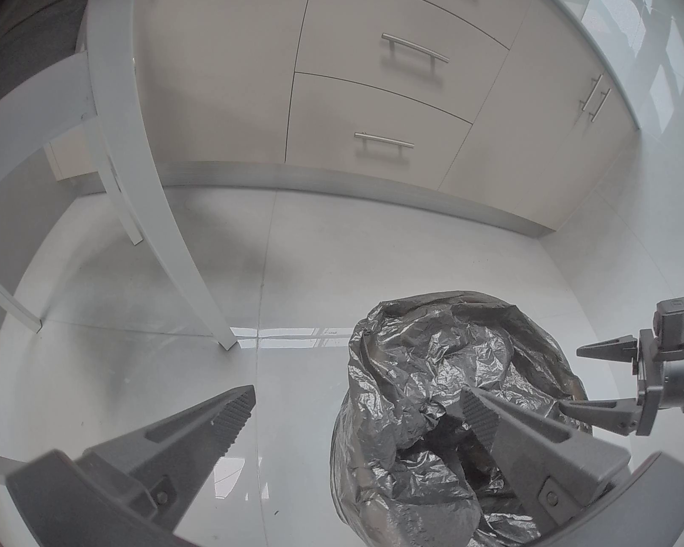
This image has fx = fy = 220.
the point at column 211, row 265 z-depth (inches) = 17.0
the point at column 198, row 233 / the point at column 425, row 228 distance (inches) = 25.8
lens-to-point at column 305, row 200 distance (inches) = 25.1
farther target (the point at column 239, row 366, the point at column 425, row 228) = point at column 425, row 228
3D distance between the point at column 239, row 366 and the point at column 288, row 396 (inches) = 3.7
